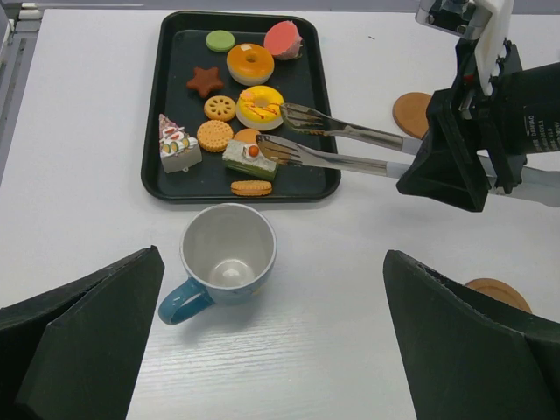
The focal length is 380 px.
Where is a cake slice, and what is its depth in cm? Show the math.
Location: (243, 157)
Endpoints: (225, 150), (276, 167)
Size in the image = sqrt((276 - 225)^2 + (167 - 150)^2) = 54 px
Actual size: about 6.7 cm
Distance from the camera = focal length * actual size / size in the image = 380 * 6.7 / 54 = 47.1 cm
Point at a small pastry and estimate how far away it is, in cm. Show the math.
Location: (251, 65)
Endpoints: (227, 64), (274, 64)
Size in the image = 274 - 227 = 47 px
Actual size: about 6.6 cm
Distance from the camera = focal length * actual size / size in the image = 380 * 6.6 / 47 = 53.4 cm
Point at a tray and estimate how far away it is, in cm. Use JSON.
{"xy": [303, 184], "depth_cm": 48.3}
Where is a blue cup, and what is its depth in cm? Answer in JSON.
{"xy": [227, 242], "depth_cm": 38.6}
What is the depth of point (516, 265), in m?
0.462
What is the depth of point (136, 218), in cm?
44.0
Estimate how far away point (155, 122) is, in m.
0.494
